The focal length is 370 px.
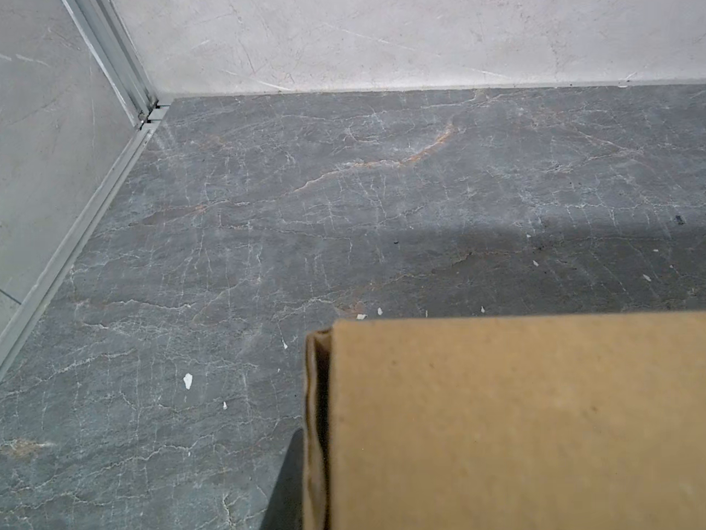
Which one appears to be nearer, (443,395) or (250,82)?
(443,395)

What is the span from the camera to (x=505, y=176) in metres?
0.338

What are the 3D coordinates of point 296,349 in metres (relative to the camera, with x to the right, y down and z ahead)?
(-0.041, 0.055, 0.264)

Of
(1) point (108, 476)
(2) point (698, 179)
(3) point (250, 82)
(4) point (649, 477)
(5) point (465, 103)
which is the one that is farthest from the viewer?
(3) point (250, 82)

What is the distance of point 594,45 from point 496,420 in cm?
46.5

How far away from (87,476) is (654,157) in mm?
495

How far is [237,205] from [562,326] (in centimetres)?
30.4

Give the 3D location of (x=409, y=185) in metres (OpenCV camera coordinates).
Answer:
(0.051, -0.069, 0.339)

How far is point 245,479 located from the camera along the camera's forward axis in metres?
0.223

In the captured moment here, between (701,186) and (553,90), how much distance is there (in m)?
0.155

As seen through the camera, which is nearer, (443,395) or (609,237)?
(443,395)

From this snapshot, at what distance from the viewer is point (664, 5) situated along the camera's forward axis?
0.368m

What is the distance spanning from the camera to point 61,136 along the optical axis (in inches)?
15.07

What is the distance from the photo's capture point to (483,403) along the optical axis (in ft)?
0.269

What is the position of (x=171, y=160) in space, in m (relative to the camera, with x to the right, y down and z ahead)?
(-0.199, -0.107, 0.383)

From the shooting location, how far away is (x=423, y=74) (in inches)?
17.23

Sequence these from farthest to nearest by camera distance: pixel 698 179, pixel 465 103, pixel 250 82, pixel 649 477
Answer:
pixel 250 82, pixel 465 103, pixel 698 179, pixel 649 477

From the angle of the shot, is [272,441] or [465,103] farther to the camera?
[465,103]

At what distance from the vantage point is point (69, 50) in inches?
15.06

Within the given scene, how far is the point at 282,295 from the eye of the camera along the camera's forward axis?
28.8 cm

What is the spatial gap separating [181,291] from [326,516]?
266 millimetres

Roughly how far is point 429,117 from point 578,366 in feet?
1.136

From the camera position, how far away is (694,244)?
0.953 feet
